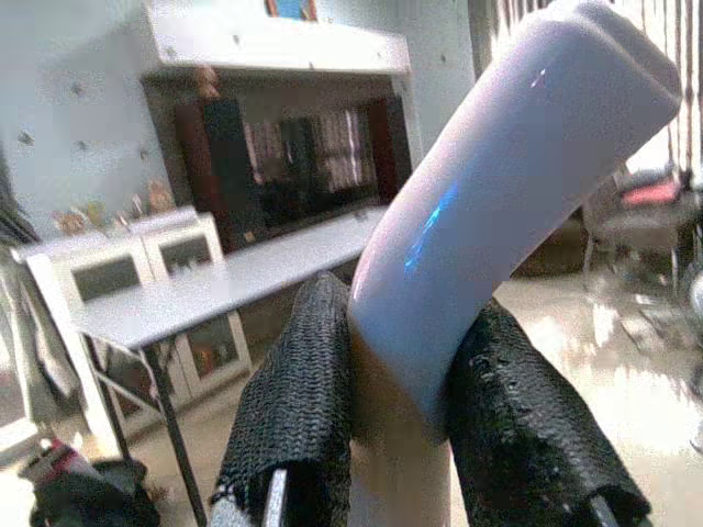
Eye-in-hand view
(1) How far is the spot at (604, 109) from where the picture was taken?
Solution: About 6.5 centimetres.
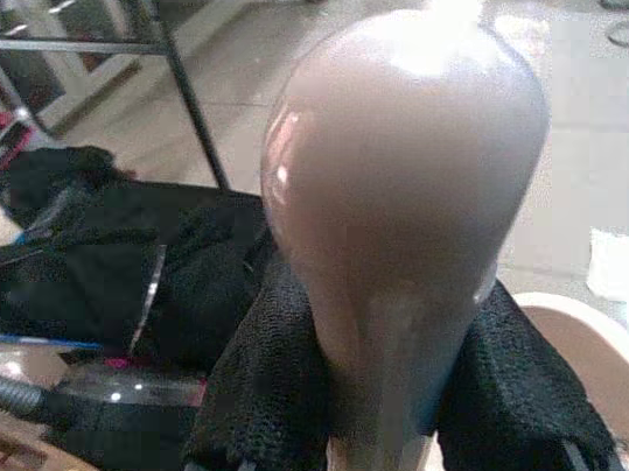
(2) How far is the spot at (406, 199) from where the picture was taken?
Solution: About 6.2 centimetres.
